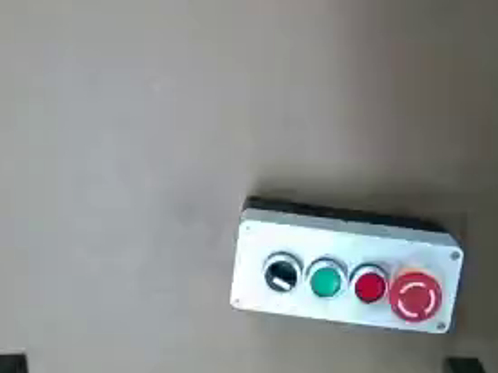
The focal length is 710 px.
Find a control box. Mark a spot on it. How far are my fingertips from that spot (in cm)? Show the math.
Where the fingertips would meet: pixel (241, 368), depth ≈ 15.6 cm
Control box: pixel (308, 261), depth ≈ 52.8 cm
Forward = object depth − fingertip depth = 52.8 − 15.6 = 37.2 cm
Right of the fingertips ≈ 3.1 cm
Down from the fingertips ≈ 4.0 cm
Distance = √(forward² + right² + down²) = √(37.2² + 3.1² + 4.0²) = 37.5 cm
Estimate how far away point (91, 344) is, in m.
0.61
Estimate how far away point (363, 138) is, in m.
0.58
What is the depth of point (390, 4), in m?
0.56
